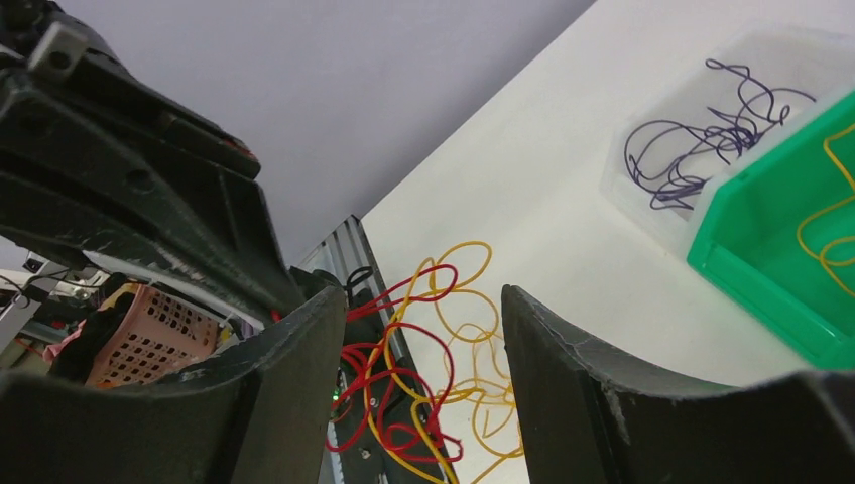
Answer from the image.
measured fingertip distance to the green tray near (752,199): 27.8 centimetres
